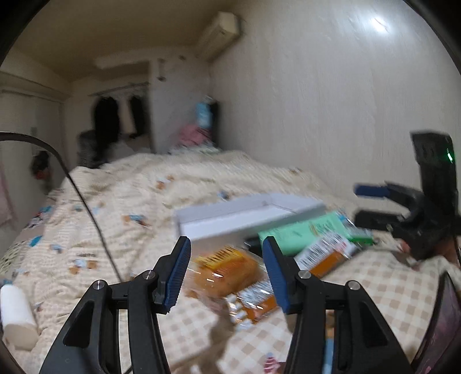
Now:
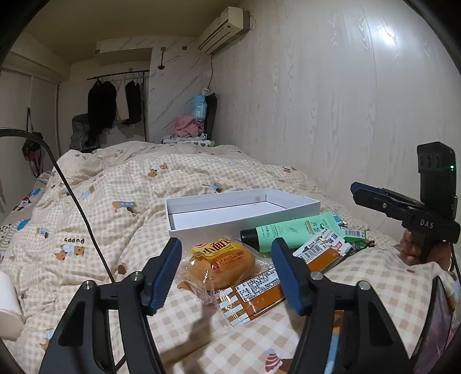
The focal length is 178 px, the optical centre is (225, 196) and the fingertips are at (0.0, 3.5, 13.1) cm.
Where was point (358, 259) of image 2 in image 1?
[361, 260]
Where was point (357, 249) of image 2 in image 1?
[363, 249]
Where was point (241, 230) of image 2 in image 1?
[244, 236]
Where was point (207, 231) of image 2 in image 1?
[214, 239]
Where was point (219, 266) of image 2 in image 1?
[222, 274]
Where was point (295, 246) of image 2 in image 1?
[298, 250]
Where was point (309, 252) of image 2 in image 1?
[311, 255]
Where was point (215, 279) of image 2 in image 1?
[218, 286]
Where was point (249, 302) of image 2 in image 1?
[250, 307]
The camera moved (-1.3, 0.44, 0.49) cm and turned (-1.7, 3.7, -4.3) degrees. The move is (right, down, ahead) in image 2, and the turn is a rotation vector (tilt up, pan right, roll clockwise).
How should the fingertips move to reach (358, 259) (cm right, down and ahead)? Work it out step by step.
Same point in image 1: (361, 260)
Lens distortion: too large to triangulate
Depth ≈ 12.1 cm
Right of the camera ≈ 12.2 cm
Down from the camera ≈ 5.7 cm
From the fingertips = (right, down, depth) − fingertips = (12.2, 5.7, 12.1) − (0.0, 3.5, 13.1) = (12.2, 2.2, -1.0) cm
Would the fingertips close on that exact spot? no
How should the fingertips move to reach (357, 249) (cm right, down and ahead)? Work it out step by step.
Same point in image 1: (363, 249)
Lens distortion: large, but it mostly cancels out here
With the camera's turn undone = (363, 249) rotated by (1.7, -3.7, 4.3) degrees = (341, 250)
Shift in x = 341 − 357 = -16 px
Pixels from centre = 341 − 225 = 116 px
Depth = (focal length × move right − pixels from centre × move ahead) / shift = (178 × (-1.3) − 116 × 0.49) / (-16) = (-231.4 − 56.84) / (-16) = -288.24 / (-16) = 18.0 cm
Right of the camera ≈ 17.5 cm
Down from the camera ≈ 7.0 cm
From the fingertips = (right, down, depth) − fingertips = (17.5, 7.0, 18.0) − (0.0, 3.5, 13.1) = (17.5, 3.5, 4.9) cm
Would the fingertips close on that exact spot? no
